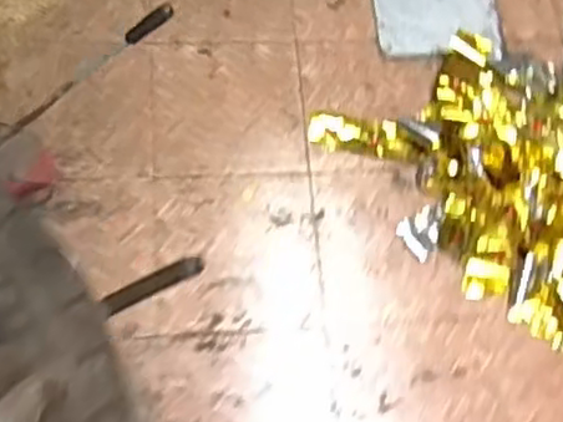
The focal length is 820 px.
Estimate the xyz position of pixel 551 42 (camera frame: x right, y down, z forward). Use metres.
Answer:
(0.554, -0.348, 1.651)

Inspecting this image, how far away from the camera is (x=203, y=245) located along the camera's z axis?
149.2cm

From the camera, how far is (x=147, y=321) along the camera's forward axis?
1423 millimetres

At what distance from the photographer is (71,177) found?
4.891 ft

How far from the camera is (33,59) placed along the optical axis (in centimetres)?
154.1

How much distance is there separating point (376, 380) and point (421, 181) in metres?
0.375

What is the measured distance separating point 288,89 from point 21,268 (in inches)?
41.98

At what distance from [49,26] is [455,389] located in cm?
100.2

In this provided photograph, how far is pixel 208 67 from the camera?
1578 millimetres

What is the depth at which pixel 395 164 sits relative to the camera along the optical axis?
1.554 meters

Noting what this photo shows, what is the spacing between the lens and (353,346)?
1.464 metres

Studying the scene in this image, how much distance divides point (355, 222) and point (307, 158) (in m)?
0.149

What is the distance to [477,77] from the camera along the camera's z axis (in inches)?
61.70

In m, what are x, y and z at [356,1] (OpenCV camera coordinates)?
(0.154, -0.428, 1.634)

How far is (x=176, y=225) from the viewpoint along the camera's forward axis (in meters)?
1.493

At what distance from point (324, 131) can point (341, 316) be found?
0.348 m

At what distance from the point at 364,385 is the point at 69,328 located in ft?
3.130

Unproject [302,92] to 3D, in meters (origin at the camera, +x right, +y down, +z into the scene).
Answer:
(0.041, -0.233, 1.577)
